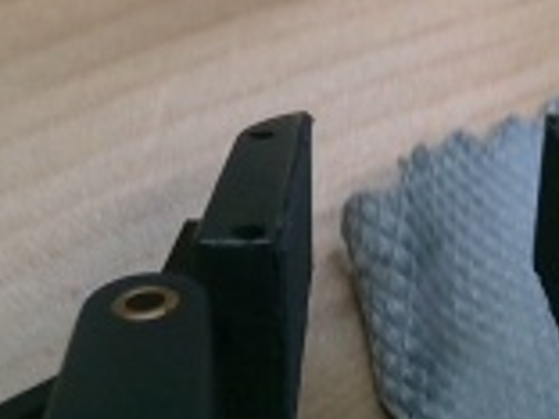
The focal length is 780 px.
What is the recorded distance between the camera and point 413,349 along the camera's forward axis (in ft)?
0.380

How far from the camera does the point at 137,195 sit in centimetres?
12.1

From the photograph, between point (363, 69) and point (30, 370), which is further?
point (363, 69)

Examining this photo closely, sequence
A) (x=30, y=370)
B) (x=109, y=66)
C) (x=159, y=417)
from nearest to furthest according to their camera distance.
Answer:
(x=159, y=417) → (x=30, y=370) → (x=109, y=66)

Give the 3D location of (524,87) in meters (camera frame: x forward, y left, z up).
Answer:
(0.141, -0.046, 0.023)

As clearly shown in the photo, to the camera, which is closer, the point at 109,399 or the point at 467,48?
the point at 109,399

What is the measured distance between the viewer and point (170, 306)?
2.73 inches

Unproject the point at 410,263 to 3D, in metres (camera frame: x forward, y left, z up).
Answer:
(0.121, -0.021, -0.008)

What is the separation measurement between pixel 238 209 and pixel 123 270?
0.043 metres

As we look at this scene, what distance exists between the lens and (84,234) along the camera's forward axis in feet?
0.386

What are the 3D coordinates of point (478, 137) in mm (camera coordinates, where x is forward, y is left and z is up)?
(134, -35, 13)

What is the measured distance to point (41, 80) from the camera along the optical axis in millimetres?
127

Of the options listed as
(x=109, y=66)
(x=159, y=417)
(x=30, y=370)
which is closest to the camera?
(x=159, y=417)

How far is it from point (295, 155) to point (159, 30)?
5.7 centimetres

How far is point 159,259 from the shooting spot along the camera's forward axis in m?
0.118

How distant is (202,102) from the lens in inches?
5.12

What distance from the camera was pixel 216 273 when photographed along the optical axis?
0.240ft

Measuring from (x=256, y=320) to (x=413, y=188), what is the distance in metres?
0.060

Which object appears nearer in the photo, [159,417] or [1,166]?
[159,417]

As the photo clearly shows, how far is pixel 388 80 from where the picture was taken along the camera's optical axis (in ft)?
0.450

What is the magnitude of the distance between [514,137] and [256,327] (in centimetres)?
7.9
